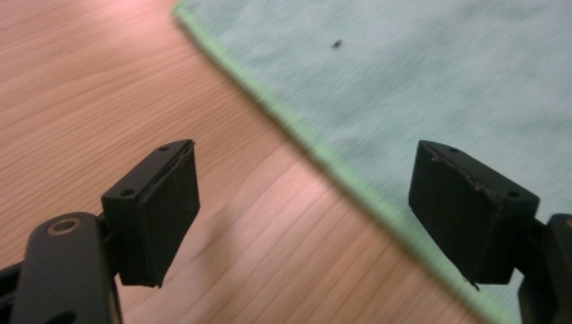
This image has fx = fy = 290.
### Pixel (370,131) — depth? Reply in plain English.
That's 14.5 cm.

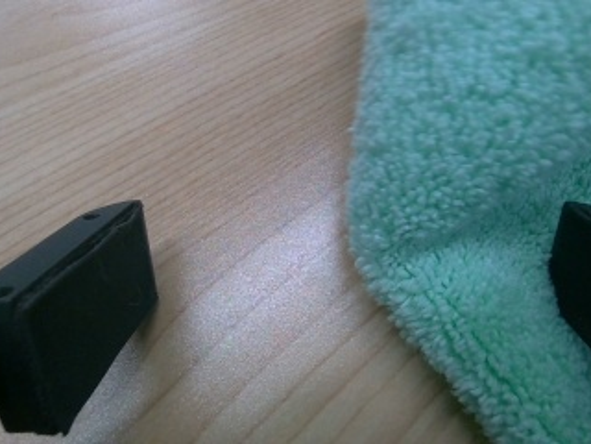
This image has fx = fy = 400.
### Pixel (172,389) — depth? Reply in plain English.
That's 9.0 cm.

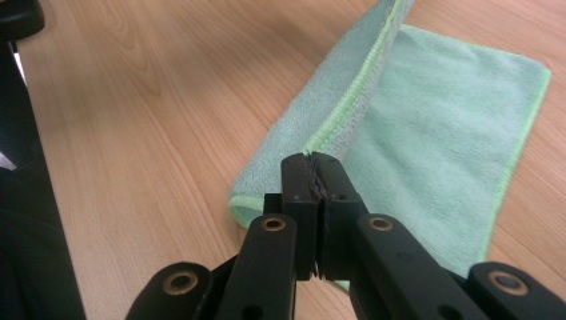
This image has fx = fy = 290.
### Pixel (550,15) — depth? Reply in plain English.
That's 28.4 cm.

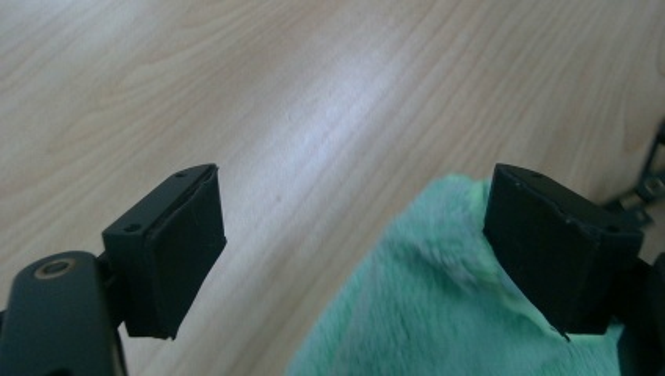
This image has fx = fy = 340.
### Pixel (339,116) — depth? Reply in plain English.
That's 17.7 cm.

